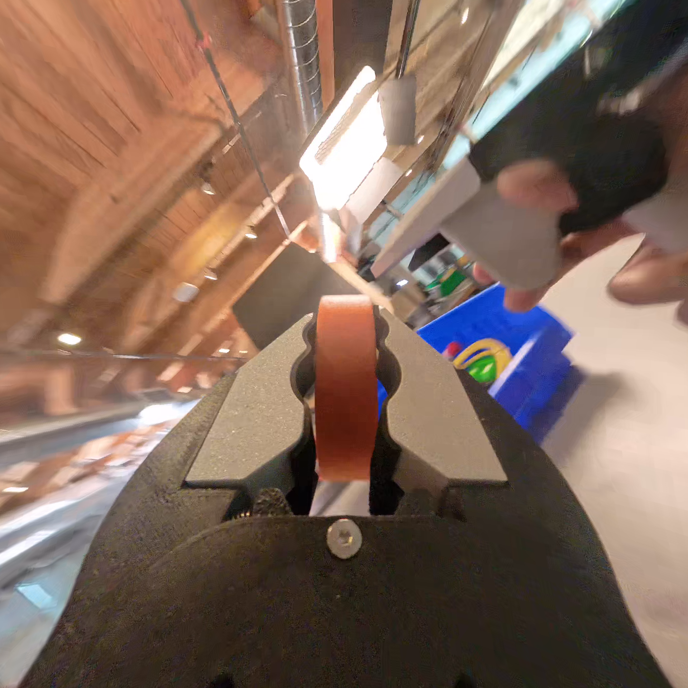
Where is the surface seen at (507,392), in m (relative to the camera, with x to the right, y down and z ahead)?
(0.138, 0.041, 0.243)

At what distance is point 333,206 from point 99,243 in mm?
2455

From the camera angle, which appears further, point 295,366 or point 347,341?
point 347,341

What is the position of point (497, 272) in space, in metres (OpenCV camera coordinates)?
(0.064, -0.030, 0.120)

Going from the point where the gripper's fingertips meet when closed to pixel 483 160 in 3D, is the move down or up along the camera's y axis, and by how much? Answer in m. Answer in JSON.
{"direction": "up", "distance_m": 0.048}

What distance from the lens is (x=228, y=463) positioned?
0.219 ft

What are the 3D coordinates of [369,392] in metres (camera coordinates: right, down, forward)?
(0.010, 0.019, 0.113)

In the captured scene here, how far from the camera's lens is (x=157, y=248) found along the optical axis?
326.8 centimetres

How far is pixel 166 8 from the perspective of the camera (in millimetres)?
1906

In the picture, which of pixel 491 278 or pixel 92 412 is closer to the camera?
pixel 491 278

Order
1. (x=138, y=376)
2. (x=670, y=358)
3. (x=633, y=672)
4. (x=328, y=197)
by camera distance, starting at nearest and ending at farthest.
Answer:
(x=633, y=672), (x=670, y=358), (x=328, y=197), (x=138, y=376)

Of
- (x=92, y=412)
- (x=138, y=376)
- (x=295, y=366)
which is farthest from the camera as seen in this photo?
(x=138, y=376)

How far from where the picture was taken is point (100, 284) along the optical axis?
300.0 cm

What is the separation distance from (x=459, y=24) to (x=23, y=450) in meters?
7.938

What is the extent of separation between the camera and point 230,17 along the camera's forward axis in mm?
2221

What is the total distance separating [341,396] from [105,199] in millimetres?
3074

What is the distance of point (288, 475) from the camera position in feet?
0.233

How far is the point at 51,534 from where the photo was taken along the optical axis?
180.83 inches

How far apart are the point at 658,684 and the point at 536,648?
17 millimetres

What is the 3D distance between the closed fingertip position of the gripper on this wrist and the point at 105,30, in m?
2.876

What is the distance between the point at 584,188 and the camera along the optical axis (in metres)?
0.097

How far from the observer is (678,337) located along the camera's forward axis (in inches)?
8.00

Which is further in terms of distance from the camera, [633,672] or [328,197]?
[328,197]

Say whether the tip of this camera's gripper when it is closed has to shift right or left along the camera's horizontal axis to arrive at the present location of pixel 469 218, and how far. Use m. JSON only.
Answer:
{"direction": "right", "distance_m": 0.050}

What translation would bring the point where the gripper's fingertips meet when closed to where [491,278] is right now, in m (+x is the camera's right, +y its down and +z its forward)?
(0.085, -0.021, 0.015)

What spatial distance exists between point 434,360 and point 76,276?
10.321ft

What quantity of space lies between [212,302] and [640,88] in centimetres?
518.7
